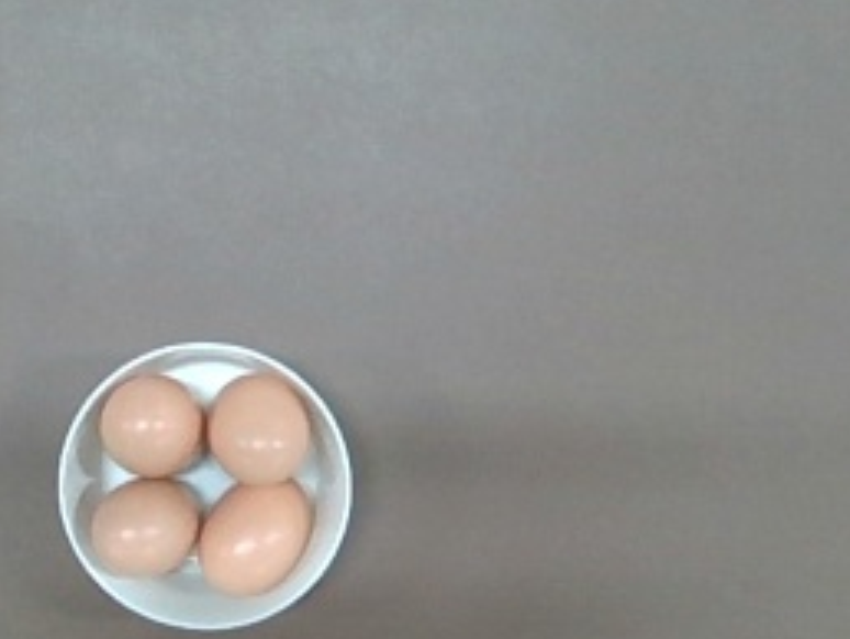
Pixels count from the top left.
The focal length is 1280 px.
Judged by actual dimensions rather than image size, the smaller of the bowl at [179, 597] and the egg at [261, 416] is the egg.
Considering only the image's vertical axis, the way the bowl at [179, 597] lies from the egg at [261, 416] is down.
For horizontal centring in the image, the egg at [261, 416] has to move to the right.
